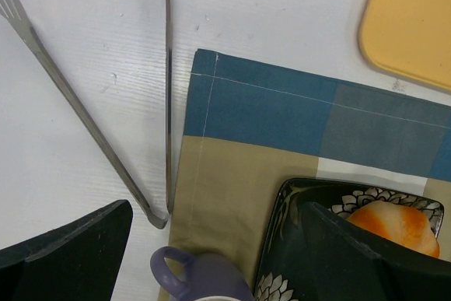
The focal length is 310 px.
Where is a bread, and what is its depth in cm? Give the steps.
Location: (403, 225)
Edges: (362, 207), (434, 238)
Span in pixels = √((434 − 362)² + (238 − 207)²) = 78 px
Actual span ≈ 8.1 cm
Depth = focal length × actual span / span in pixels = 310 × 8.1 / 78 = 32.2 cm
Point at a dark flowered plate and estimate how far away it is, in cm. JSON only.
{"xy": [285, 289], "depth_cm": 34.2}
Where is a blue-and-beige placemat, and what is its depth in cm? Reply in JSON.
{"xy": [266, 124], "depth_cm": 30.9}
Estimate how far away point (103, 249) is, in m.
0.117
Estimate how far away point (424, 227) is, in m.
0.298
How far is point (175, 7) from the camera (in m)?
0.278
